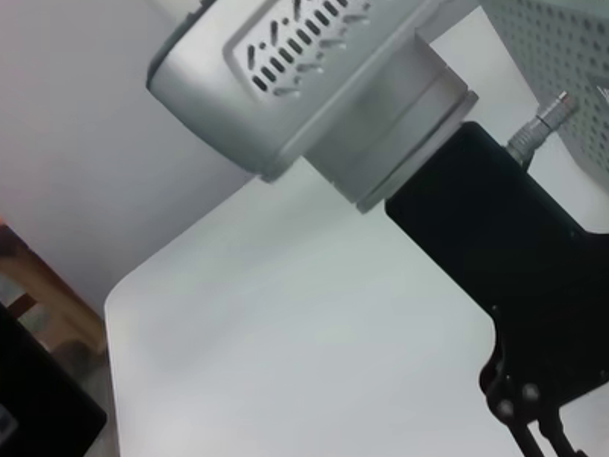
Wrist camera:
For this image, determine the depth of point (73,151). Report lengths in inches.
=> About 32.6 inches
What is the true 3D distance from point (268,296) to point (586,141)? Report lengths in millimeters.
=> About 265 millimeters
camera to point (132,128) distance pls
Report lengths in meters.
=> About 0.832 meters
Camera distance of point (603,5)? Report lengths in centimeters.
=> About 31.4 centimeters
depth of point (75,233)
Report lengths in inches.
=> About 33.9 inches
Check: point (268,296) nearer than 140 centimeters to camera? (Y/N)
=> Y
